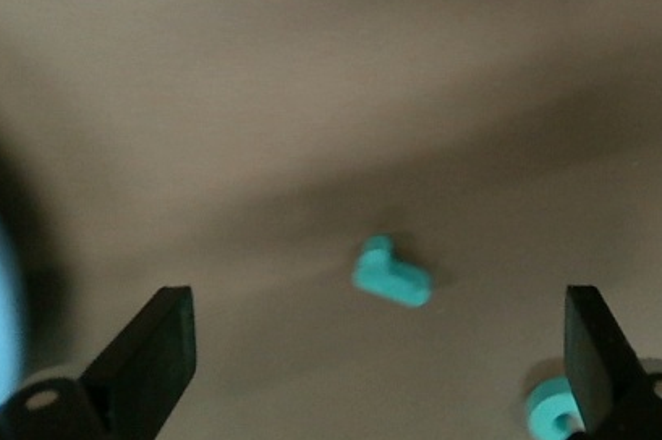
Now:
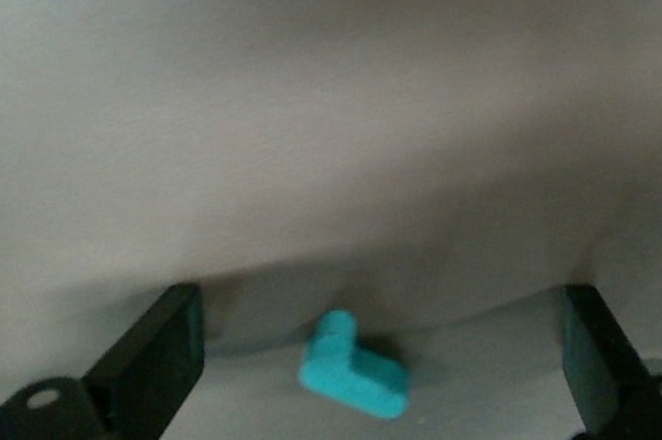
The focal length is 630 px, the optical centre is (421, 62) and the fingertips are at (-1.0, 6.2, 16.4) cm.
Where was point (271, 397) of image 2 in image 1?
[331, 286]
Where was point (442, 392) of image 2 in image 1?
[457, 288]
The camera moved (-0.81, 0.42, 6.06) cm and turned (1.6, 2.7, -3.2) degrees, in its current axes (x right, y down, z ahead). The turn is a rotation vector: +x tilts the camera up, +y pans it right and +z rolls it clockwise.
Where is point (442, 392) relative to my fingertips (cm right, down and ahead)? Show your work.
Match in image 1: (457, 288)
Lens distortion: small
Corrected for the turn = (457, 288) rotated by (-1.6, -2.7, 3.2) degrees = (414, 309)
Parallax in y = 309 - 392 = -83 px
Pixels from centre = 309 - 62 = 247 px
Depth = (focal length * move down - pixels from centre * move ahead) / parallax = (630 * 0.42 - 247 * 6.06) / (-83) = (264.6 - 1496.82) / (-83) = -1232.22 / (-83) = 14.8 cm
Right of the camera = (x - centre x) * depth / focal length = (442 - 421) * 14.8 / 630 = 0.5 cm
Down from the camera = (y - centre y) * depth / focal length = (392 - 62) * 14.8 / 630 = 7.8 cm
From the fingertips = (right, down, depth) - fingertips = (0.5, 7.8, 14.8) - (-1.0, 6.2, 16.4) = (1.5, 1.6, -1.6) cm
Between the fingers? maybe
